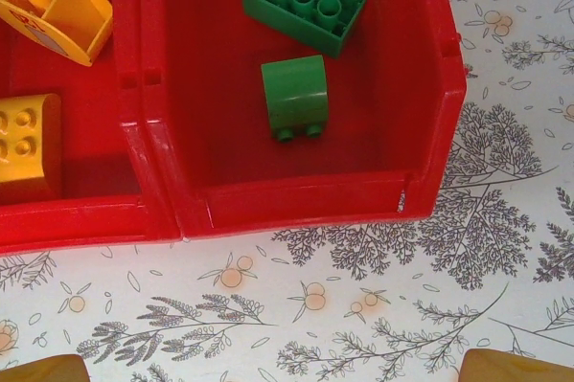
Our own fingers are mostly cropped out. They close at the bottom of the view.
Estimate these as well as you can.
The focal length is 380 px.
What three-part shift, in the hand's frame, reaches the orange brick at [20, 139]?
left 5.4 inches, up 1.2 inches, forward 5.3 inches
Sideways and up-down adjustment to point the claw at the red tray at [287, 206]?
right 0.3 inches, up 0.3 inches
